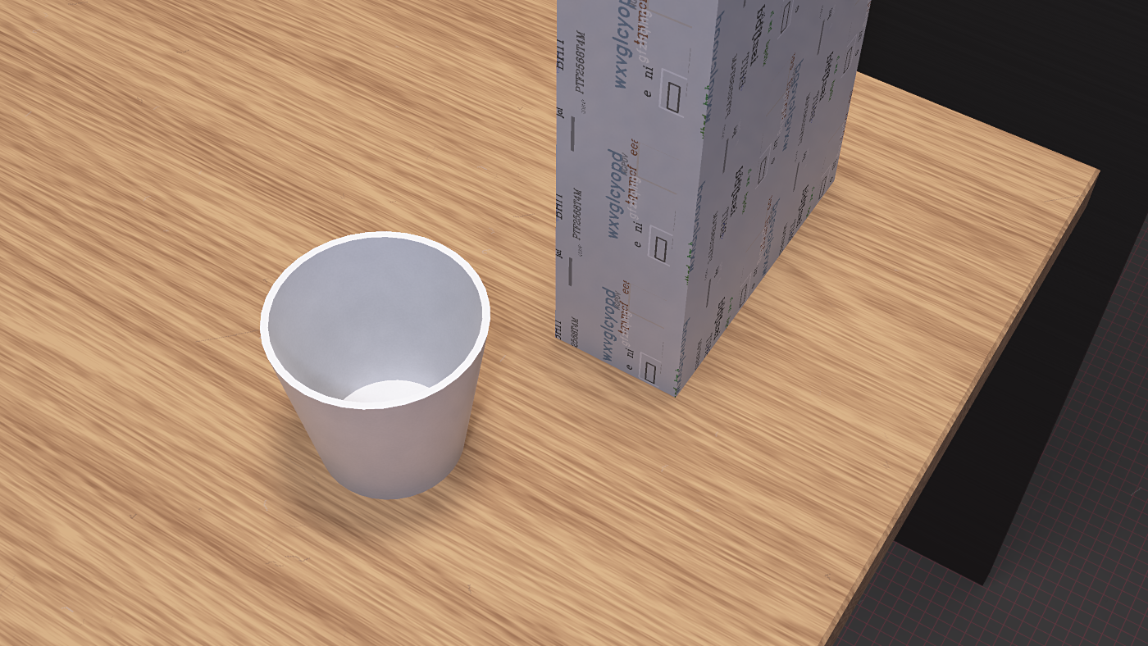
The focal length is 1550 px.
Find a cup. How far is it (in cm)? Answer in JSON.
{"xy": [380, 350], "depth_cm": 65.7}
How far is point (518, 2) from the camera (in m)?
0.83
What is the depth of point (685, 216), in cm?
58.3
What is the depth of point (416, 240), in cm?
61.7
